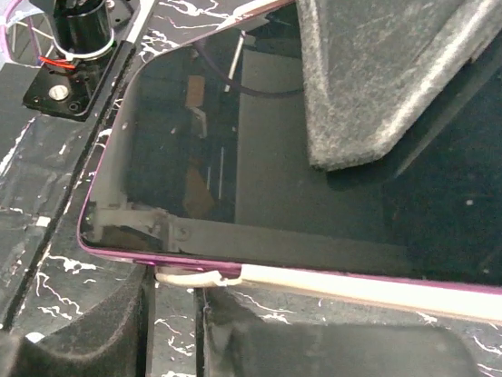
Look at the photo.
the phone less than 22 cm from the end effector fingertips
Answer yes or no. Answer: yes
